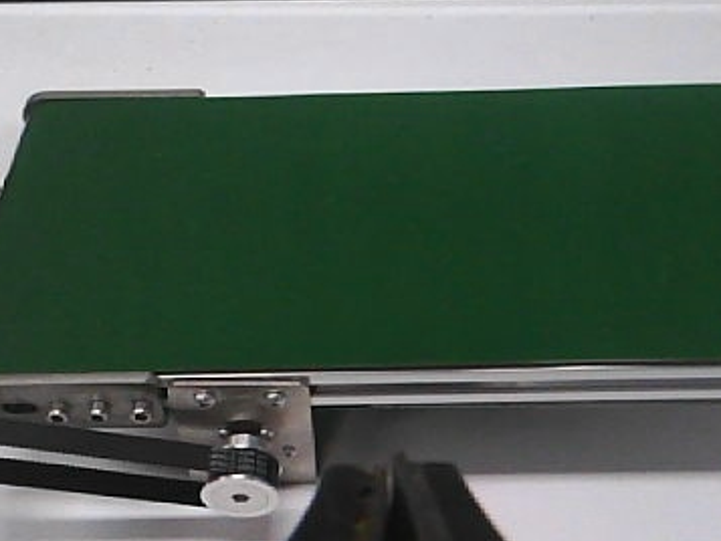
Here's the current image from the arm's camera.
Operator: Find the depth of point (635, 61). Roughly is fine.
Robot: Around 56 cm.
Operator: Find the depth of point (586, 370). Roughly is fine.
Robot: Around 34 cm.
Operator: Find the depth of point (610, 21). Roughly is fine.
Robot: Around 59 cm.
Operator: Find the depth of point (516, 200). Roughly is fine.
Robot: Around 39 cm.
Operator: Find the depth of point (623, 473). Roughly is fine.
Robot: Around 39 cm.
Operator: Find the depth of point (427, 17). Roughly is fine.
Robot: Around 60 cm.
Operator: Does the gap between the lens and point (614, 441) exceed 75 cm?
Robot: No.
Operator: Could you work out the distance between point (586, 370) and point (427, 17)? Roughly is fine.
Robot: Around 32 cm.
